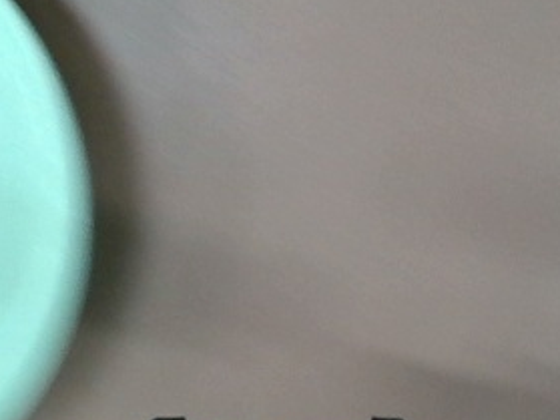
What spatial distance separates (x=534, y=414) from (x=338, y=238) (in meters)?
0.084

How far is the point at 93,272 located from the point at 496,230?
0.437ft

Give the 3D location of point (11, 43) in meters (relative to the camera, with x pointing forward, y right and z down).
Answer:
(0.243, -0.083, -0.051)

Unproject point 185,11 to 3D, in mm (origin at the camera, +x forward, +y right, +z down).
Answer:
(250, -30, -64)

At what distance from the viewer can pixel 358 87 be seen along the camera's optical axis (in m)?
0.242

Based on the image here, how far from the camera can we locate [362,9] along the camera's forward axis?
24.0cm

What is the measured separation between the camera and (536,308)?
239mm

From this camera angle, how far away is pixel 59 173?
23.8 centimetres

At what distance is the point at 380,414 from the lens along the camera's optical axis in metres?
0.252

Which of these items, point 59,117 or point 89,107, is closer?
point 59,117

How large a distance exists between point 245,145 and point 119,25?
0.187 ft

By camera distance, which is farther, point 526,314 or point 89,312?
point 89,312

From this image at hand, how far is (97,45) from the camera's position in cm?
25.7

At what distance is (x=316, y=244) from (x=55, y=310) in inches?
3.26

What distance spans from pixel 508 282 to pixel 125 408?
0.442 feet

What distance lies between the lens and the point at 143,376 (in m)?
0.266

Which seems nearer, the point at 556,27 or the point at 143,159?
the point at 556,27

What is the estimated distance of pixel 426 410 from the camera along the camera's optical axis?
0.818 feet

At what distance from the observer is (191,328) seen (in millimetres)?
261

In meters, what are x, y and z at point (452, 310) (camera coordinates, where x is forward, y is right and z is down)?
(0.244, 0.055, 0.032)

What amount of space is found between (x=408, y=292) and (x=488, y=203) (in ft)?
0.123
